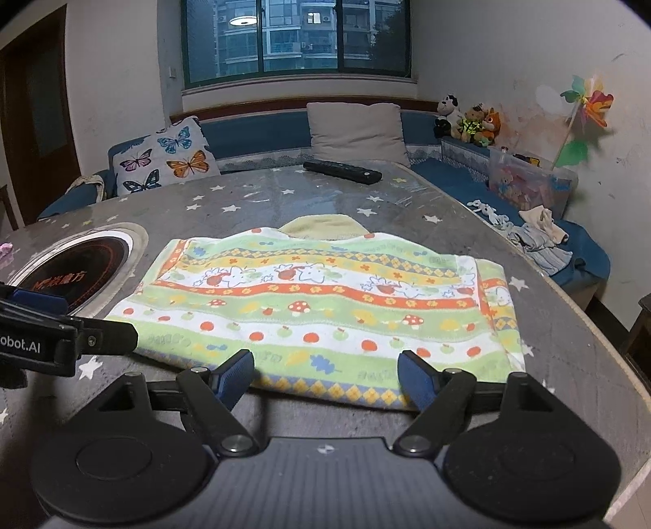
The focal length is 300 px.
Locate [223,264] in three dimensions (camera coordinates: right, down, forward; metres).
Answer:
(-0.088, -0.015, 0.250)

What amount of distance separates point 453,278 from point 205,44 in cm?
286.7

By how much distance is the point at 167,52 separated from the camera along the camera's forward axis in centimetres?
149.7

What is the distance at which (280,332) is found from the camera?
0.184 m

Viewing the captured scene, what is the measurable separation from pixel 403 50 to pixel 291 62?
1.052m

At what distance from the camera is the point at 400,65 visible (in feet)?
7.315

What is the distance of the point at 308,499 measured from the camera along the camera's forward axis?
0.134 ft

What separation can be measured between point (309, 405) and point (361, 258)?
0.128 meters

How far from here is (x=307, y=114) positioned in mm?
1659

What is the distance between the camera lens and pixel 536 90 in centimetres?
104.4

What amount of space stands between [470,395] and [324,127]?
6.014ft

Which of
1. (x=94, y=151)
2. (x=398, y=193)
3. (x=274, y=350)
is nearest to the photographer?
(x=274, y=350)

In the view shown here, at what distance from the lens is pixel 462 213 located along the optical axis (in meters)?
0.386

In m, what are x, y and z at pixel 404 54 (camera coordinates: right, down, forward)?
(0.733, -2.122, 2.166)

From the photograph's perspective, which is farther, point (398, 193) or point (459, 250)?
point (398, 193)

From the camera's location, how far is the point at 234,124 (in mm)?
1615

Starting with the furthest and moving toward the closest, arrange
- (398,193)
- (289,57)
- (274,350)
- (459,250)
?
(289,57), (398,193), (459,250), (274,350)

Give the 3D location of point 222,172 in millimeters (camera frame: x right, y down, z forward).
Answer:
(-635, -673, 1697)

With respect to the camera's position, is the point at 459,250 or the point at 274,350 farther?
the point at 459,250

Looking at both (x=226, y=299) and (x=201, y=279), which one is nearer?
(x=226, y=299)

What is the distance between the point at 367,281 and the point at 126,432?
0.196 metres

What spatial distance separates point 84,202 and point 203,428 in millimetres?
1846

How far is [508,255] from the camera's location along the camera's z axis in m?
0.296
